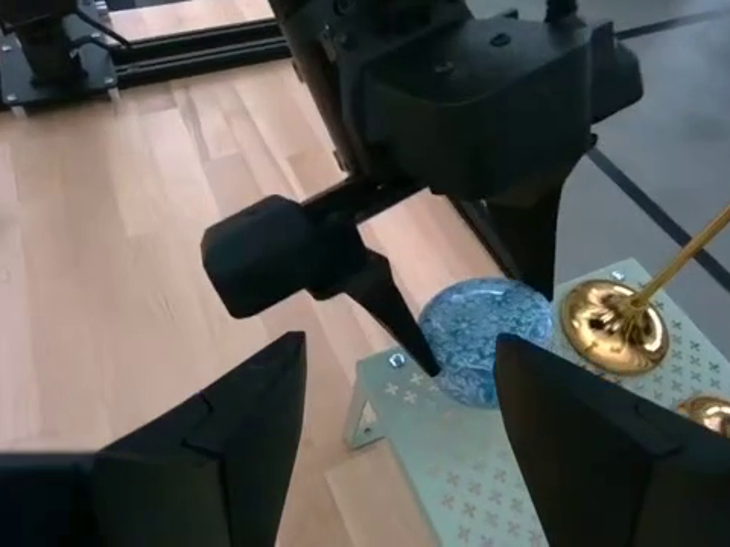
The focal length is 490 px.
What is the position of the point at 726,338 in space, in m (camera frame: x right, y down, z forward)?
(1.081, 0.193, 1.476)

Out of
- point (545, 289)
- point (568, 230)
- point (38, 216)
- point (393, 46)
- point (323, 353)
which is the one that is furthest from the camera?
point (568, 230)

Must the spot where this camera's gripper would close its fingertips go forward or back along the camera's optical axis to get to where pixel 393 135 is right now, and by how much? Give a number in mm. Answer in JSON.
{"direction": "forward", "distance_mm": 48}

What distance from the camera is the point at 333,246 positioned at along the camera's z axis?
178 millimetres

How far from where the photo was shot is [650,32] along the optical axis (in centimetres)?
251.0

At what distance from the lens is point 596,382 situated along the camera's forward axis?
8.1cm

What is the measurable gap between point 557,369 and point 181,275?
1.433ft

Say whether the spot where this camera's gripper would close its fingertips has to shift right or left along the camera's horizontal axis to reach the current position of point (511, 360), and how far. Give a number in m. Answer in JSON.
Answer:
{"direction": "right", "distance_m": 0.020}

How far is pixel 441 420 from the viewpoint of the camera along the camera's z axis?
27.1cm

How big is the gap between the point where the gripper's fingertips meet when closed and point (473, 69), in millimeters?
78

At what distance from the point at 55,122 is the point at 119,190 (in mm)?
148

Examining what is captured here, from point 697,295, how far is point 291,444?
181.4cm

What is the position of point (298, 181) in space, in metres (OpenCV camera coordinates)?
(-0.074, -0.103, 0.552)

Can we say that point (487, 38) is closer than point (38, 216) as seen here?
Yes

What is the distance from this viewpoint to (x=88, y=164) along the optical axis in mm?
540

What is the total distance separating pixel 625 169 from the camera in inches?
74.38

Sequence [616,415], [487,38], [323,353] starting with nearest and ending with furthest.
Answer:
[616,415], [487,38], [323,353]

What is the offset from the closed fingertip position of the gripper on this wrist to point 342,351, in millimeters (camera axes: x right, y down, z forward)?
(-29, 51, 329)

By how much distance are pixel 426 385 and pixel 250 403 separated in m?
0.222

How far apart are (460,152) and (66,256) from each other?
18.13 inches

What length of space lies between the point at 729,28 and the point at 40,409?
3.384 m

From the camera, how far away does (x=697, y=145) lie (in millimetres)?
2008

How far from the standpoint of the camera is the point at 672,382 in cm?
29.7

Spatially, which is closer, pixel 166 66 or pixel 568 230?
pixel 166 66

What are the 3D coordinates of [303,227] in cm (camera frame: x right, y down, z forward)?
(-2.1, -1.6, 17.0)

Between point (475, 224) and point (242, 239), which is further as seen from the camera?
point (475, 224)

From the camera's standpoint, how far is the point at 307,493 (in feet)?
1.213
